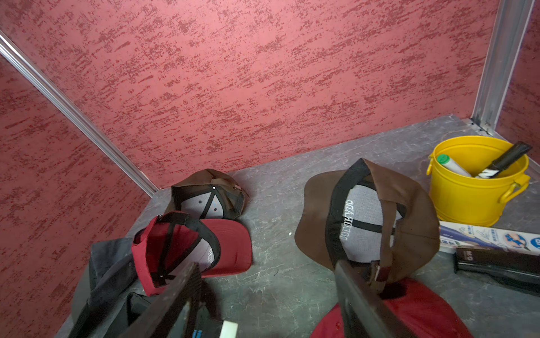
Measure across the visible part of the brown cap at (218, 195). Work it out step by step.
Real span ≈ 20.5 cm
Opposite edges: (171, 188), (245, 200)
Span in pixels = √((245 − 171)² + (200 − 188)²) = 75 px
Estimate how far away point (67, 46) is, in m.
0.549
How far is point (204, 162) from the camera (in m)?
0.759
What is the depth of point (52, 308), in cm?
56.9
